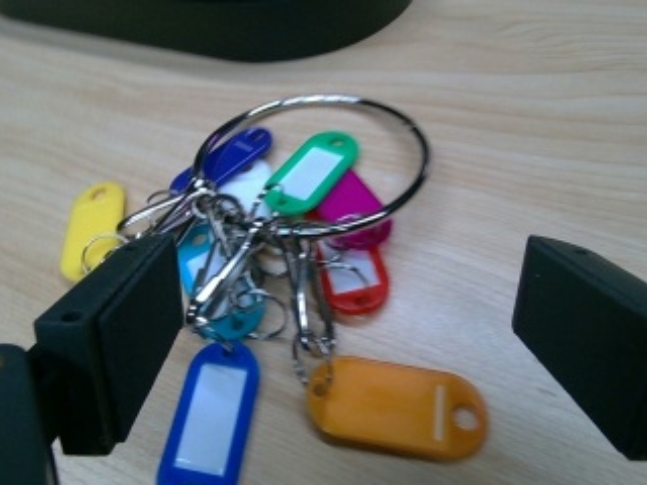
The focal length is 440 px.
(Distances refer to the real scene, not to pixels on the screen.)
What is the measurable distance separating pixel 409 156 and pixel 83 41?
196 mm

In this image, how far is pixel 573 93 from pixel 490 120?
0.038m

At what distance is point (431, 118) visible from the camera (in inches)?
7.13

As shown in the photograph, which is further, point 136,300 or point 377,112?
point 377,112

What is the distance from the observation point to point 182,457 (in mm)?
116

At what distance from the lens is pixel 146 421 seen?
12.5cm

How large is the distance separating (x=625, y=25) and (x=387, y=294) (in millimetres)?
178

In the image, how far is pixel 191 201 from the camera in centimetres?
14.6

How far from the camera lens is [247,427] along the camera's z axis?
0.393ft

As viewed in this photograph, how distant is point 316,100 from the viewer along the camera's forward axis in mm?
191

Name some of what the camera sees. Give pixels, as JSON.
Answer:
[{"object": "large ring", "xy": [427, 152]}]

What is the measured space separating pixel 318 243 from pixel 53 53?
0.665 feet

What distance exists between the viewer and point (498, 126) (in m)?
0.175

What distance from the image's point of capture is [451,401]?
118 millimetres

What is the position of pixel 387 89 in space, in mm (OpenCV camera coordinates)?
(28, -67, 193)

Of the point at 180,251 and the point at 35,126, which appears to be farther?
the point at 35,126

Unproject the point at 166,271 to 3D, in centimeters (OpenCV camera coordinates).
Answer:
(-3.2, 0.6, 8.9)

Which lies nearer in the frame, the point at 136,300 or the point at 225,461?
the point at 136,300
